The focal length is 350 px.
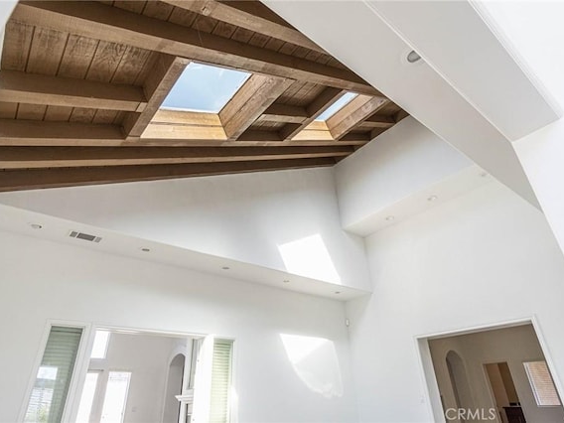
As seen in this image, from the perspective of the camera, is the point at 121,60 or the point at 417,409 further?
the point at 417,409

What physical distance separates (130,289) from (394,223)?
15.2ft

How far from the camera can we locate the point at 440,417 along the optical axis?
17.2ft

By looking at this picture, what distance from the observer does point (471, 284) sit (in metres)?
5.22

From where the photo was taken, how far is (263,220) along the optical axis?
18.3 feet

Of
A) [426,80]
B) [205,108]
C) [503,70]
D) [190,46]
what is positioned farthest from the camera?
[205,108]

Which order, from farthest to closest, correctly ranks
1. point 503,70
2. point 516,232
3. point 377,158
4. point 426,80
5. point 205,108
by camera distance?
point 377,158 → point 516,232 → point 205,108 → point 426,80 → point 503,70

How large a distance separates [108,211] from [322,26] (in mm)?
3609

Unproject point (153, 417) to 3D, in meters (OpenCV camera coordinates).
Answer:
(-3.14, 5.04, 8.47)

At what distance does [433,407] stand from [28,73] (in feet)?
20.8

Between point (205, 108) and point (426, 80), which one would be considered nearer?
point (426, 80)

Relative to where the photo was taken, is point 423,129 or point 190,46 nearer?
point 190,46

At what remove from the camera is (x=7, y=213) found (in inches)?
147

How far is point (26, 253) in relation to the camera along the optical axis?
4146 mm

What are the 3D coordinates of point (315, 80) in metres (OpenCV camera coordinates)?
(0.31, -1.24, 3.27)

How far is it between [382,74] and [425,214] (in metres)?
4.77

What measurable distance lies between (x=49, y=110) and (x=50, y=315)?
2.54m

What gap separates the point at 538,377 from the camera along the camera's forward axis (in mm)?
7418

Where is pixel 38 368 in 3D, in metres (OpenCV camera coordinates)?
(-2.73, 1.77, 3.89)

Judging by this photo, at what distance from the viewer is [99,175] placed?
4.12 metres

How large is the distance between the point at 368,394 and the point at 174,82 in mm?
5910

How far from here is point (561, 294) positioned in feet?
14.2

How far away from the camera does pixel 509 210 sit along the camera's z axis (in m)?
5.04
